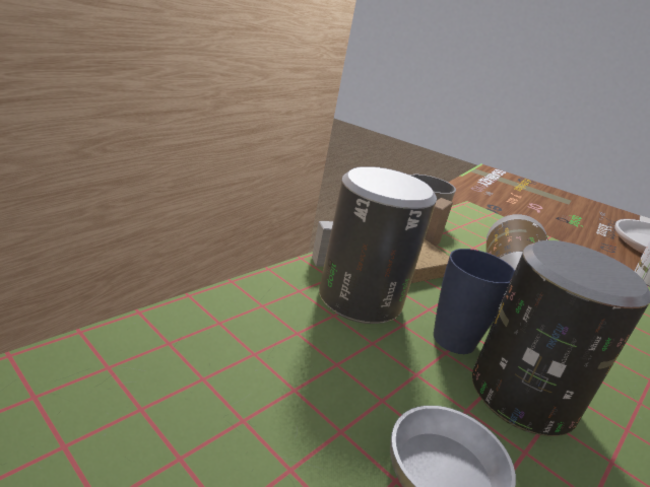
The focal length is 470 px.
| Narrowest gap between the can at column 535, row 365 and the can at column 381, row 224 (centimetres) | 7.2 |
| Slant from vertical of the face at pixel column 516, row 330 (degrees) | 0 |
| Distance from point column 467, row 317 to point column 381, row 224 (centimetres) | 9.4 |
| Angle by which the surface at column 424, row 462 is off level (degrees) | 0 |
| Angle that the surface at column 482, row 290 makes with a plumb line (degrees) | 2 |
